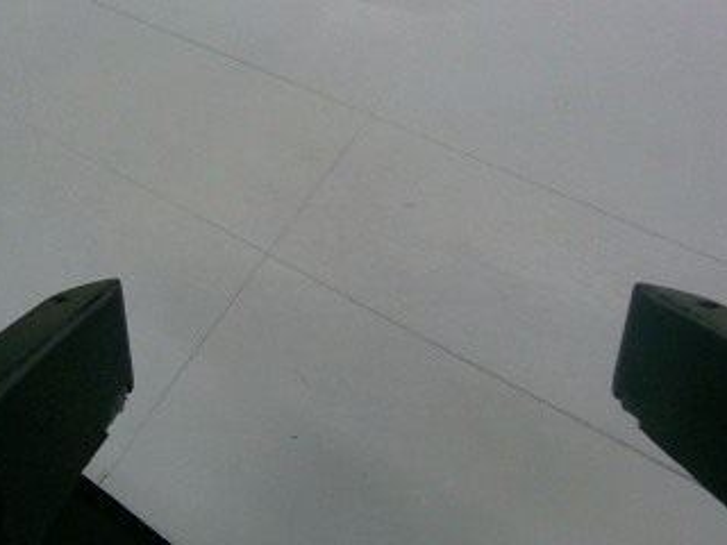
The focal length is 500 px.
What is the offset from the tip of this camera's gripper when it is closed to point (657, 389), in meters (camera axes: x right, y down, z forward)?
(0.050, 0.014, -0.025)

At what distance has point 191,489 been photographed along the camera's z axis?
0.171m

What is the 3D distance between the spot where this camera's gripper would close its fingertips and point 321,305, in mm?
93

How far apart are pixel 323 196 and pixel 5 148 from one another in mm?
164

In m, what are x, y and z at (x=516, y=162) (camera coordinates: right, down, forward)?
(0.072, -0.052, 0.239)

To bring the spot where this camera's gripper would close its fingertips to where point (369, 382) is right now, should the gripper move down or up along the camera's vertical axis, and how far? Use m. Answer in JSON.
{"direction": "down", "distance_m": 0.036}

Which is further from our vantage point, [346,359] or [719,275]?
[719,275]

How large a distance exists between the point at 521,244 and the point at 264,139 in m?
0.130

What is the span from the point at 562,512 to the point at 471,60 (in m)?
0.218

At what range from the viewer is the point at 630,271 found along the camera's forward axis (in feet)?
0.706

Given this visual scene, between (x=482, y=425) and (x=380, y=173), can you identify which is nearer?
(x=482, y=425)

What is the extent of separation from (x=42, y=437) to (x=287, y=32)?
266mm

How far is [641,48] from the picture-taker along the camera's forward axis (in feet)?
0.904

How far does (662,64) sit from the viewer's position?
27.0 centimetres

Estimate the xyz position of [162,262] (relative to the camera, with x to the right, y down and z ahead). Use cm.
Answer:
(-8.8, -0.4, 21.0)

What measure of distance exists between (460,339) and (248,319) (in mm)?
85

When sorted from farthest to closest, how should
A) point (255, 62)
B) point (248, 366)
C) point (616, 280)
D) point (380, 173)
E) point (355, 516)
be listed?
point (255, 62) → point (380, 173) → point (616, 280) → point (248, 366) → point (355, 516)

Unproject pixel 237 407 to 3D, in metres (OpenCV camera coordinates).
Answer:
(-0.048, 0.051, 0.184)

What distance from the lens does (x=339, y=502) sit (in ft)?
0.563

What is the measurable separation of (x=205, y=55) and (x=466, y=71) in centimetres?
14.2

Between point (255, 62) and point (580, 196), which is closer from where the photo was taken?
point (580, 196)

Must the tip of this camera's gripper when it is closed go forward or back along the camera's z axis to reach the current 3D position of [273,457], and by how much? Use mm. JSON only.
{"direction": "forward", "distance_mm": 64}

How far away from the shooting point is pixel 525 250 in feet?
0.716

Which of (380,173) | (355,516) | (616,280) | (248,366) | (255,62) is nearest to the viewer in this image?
(355,516)

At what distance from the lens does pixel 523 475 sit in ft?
0.585

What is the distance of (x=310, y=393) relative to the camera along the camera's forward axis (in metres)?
0.188

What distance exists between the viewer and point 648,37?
279 millimetres
